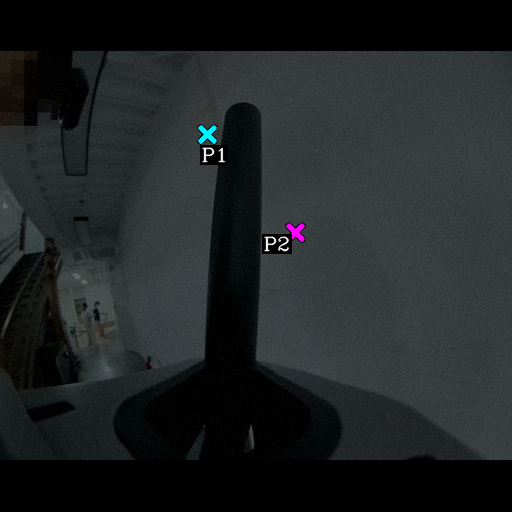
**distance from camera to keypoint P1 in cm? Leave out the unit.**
58.7

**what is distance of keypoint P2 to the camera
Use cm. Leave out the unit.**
38.9

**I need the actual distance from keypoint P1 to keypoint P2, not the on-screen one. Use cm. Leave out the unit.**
55.5

